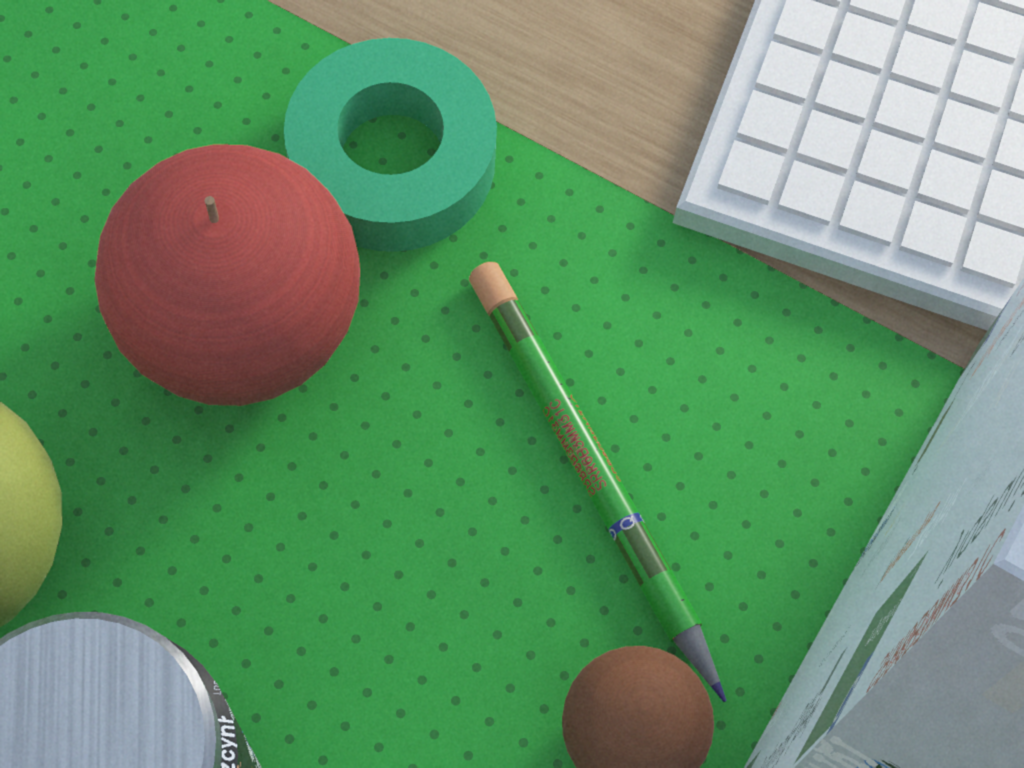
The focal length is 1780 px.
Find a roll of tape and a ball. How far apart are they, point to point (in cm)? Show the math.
Roll of tape: at (407, 92), depth ≈ 54.5 cm
Ball: at (637, 712), depth ≈ 44.9 cm
Offset in the image plane ≈ 18.3 cm
Depth offset = 54.5 - 44.9 = 9.6 cm
Total distance = √(offset in the image plane² + depth offset²) = √(18.3² + 9.6²) = 20.7 cm
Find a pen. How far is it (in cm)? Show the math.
Pixel: (594, 470)
Edges: (478, 266), (725, 701)
Size in pixels = √((725 - 478)² + (701 - 266)²) = 500 px
True size ≈ 14.6 cm
Depth = focal length · true size / size in pixels = 1780 · 14.6 / 500 = 52.0 cm
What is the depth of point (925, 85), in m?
0.551
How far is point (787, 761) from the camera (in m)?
0.337
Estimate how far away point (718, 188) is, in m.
0.536
